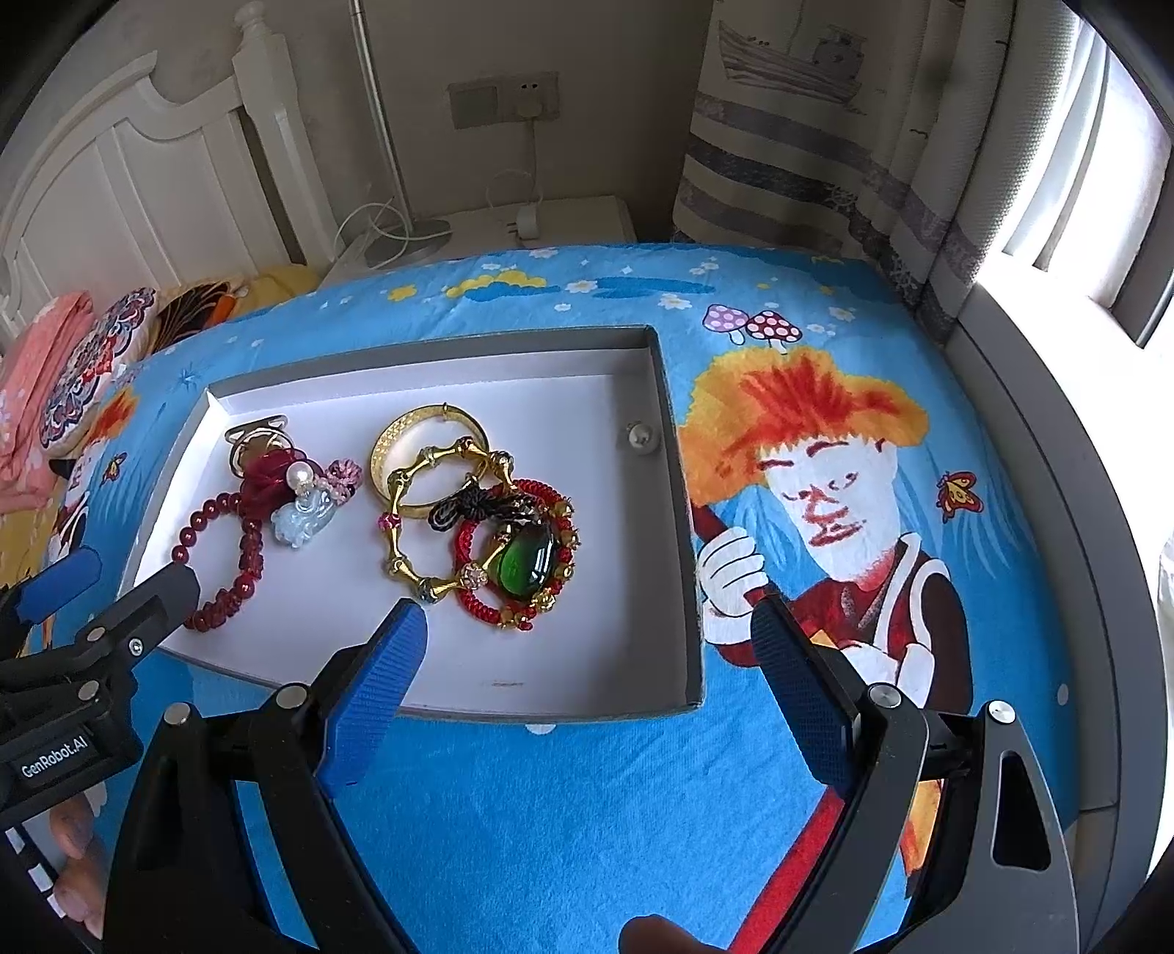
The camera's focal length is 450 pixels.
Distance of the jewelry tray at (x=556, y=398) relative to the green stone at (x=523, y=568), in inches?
4 in
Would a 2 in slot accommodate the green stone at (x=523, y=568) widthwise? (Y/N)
Y
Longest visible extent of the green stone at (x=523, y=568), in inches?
1 in
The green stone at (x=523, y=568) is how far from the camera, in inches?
7 in
